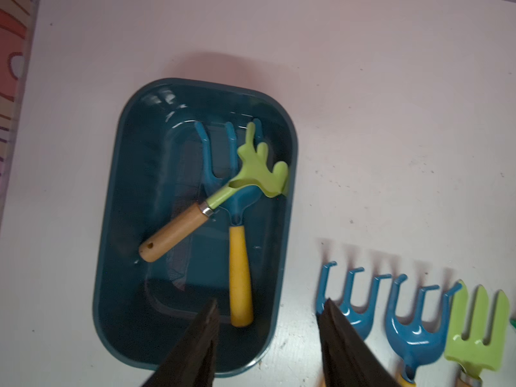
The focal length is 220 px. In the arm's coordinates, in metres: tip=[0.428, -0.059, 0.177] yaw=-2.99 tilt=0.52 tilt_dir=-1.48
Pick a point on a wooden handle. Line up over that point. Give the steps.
Wooden handle: pixel (187, 222)
Spot straight below the gripper: (263, 243)
Gap right in the image ≈ -0.083 m
Gap up in the image ≈ 0.026 m
Image right, in the arm's axes = (cos(yaw), sin(yaw)) = (cos(-2.99), sin(-2.99)) = (-0.989, -0.151)
Image up, in the arm's axes = (-sin(yaw), cos(yaw)) = (0.151, -0.989)
Move = gap right × image right + gap up × image up = -0.083 × (-0.989, -0.151) + 0.026 × (0.151, -0.989) = (0.086, -0.013) m
Target = tip + move = (0.428, -0.059) + (0.086, -0.013) = (0.514, -0.072) m
Length of the move = √(0.086² + (-0.013)²) = 0.087 m
Lined up before moving (within 0.02 m)? 0.087 ≥ 0.02, so no
